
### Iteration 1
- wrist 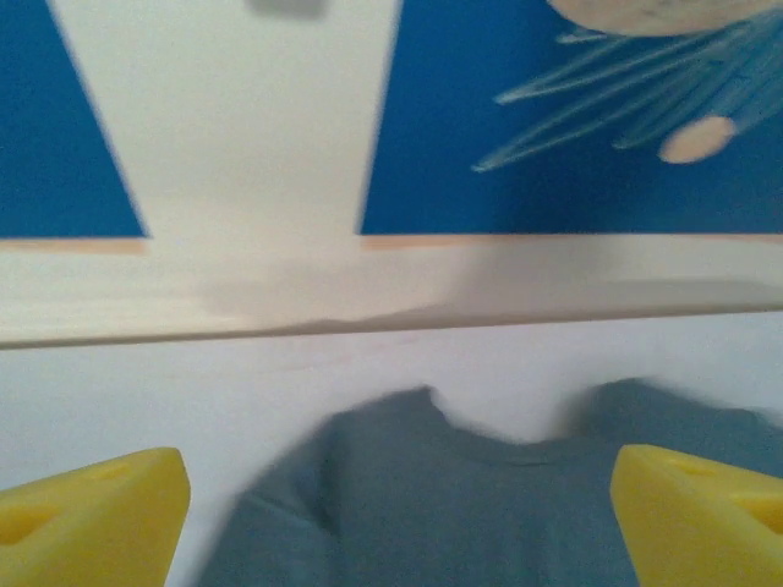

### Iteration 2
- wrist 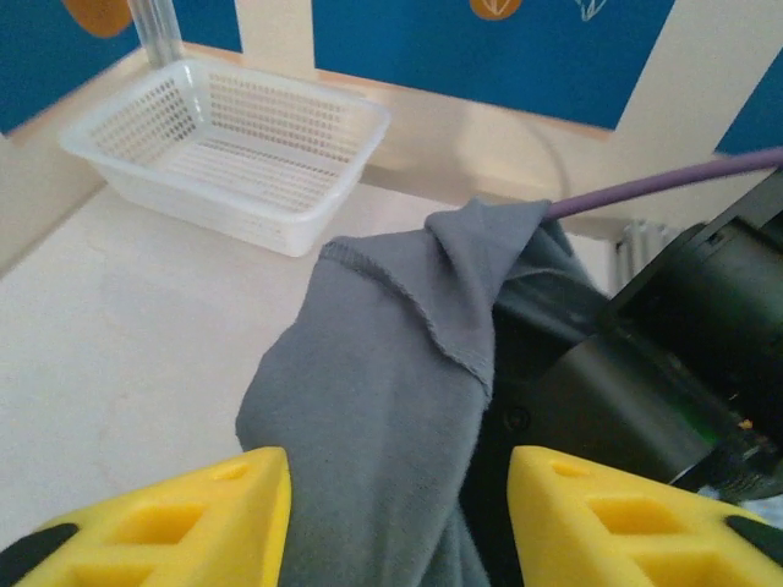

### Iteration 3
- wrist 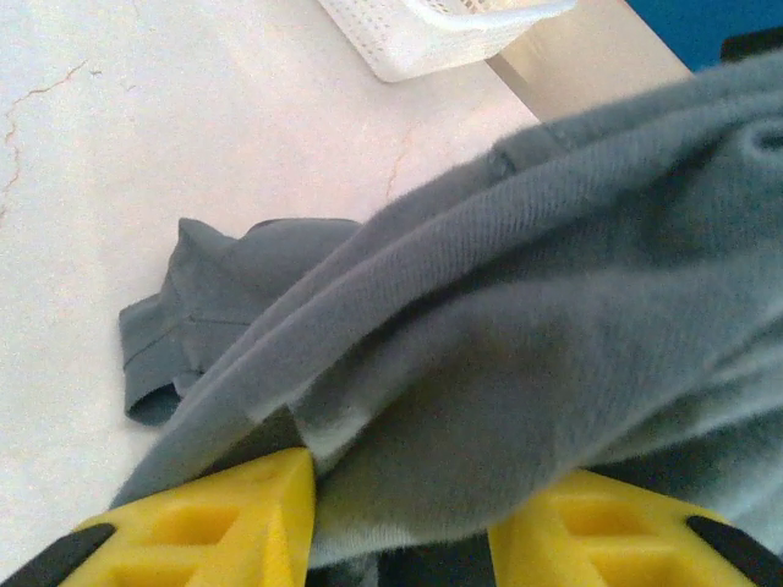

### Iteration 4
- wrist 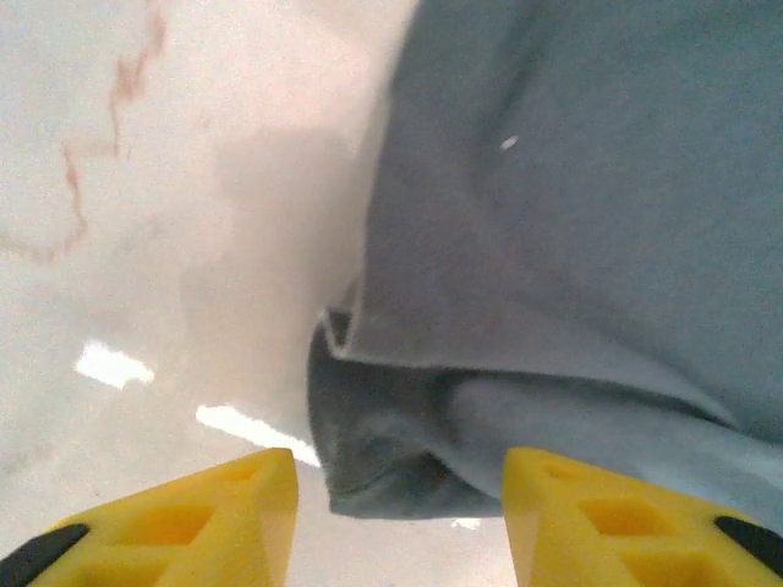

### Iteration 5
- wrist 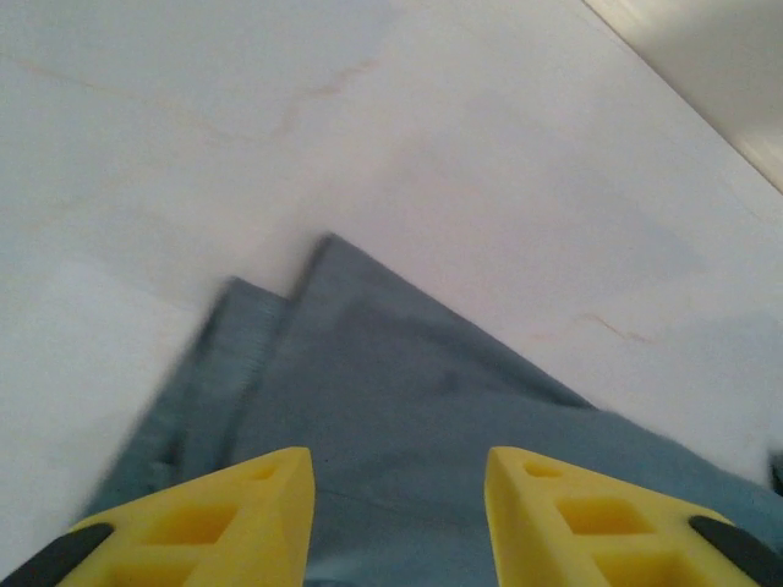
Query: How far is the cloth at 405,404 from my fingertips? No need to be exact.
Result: 14 centimeters
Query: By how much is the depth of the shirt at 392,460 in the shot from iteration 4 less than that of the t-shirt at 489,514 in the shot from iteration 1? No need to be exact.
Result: 18 centimeters
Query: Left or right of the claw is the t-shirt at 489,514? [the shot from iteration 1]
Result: Right
